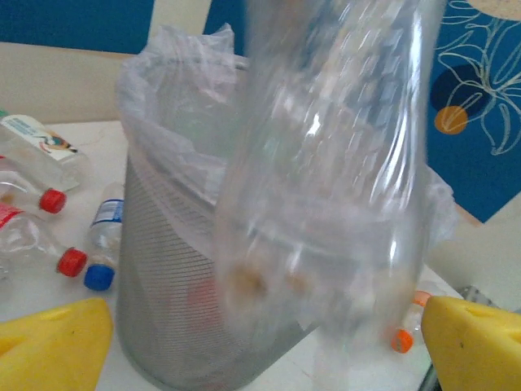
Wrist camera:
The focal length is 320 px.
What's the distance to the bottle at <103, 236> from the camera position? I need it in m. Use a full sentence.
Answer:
The z-distance from the camera to the bottle at <103, 236> is 0.395m.
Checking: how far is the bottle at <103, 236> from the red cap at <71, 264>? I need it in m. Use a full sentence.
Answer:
A straight line from the bottle at <103, 236> to the red cap at <71, 264> would be 0.050m long.
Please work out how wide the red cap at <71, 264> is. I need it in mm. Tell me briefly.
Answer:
Measured across, the red cap at <71, 264> comes to 25mm.
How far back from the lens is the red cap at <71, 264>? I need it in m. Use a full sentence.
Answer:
From the lens, the red cap at <71, 264> is about 0.357m away.
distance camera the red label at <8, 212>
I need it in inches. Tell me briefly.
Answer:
The red label at <8, 212> is at a depth of 13.8in.
